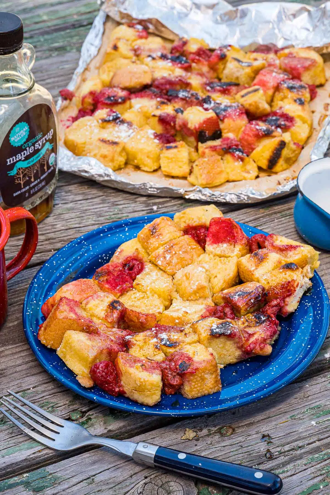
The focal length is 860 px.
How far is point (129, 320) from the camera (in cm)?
66.4
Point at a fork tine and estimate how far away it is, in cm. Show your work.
Position in the image: (39, 410)
Opposite edges: (7, 390), (63, 425)
Apparent span = sqrt((63 - 7)**2 + (425 - 390)**2) = 66 px
True span ~ 4.8 cm
Depth = focal length * true span / apparent span = 860 * 4.8 / 66 = 62.5 cm
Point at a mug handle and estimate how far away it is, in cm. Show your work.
Position in the image: (26, 242)
Opposite edges: (18, 272), (24, 209)
Apparent span = sqrt((24 - 18)**2 + (272 - 209)**2) = 63 px
True span ~ 5.3 cm
Depth = focal length * true span / apparent span = 860 * 5.3 / 63 = 72.3 cm
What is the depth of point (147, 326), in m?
0.66
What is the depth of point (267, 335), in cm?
64.7
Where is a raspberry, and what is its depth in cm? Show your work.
Position in the image: (106, 377)
Opposite edges: (95, 363), (118, 393)
Apparent span = sqrt((118 - 95)**2 + (393 - 363)**2) = 38 px
True span ~ 2.7 cm
Depth = focal length * true span / apparent span = 860 * 2.7 / 38 = 61.1 cm
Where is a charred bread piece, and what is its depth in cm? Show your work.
Position in the image: (86, 352)
Opposite edges: (61, 358), (121, 346)
Apparent span = sqrt((121 - 61)**2 + (358 - 346)**2) = 61 px
True span ~ 4.5 cm
Depth = focal length * true span / apparent span = 860 * 4.5 / 61 = 63.4 cm
